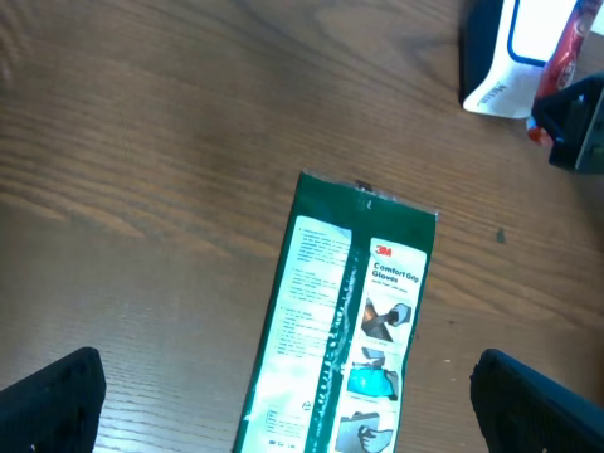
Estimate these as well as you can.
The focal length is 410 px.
Operator: In Hebrew reading order, which of the pale green packet near (327, 378) or the red bar wrapper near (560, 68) would be read last?
Robot: the pale green packet
Operator: To stop the red bar wrapper from being pushed sideways into the pale green packet near (327, 378), which side of the red bar wrapper should a stopper go on, right or left, as the camera sees it?
Robot: left
